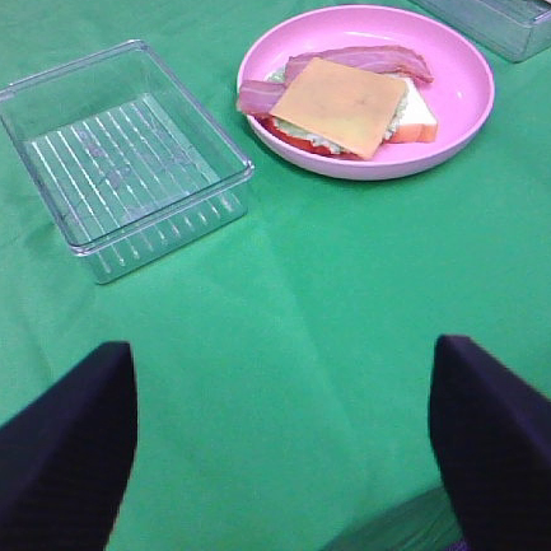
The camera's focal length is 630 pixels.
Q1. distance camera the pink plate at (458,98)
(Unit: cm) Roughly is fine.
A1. Its depth is about 54 cm.

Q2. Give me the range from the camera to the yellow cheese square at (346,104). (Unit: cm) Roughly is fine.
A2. Looks like 50 cm.

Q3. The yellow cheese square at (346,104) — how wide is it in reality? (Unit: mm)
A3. It's about 84 mm across.

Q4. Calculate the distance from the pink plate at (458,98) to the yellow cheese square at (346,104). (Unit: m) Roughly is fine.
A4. That's roughly 0.11 m.

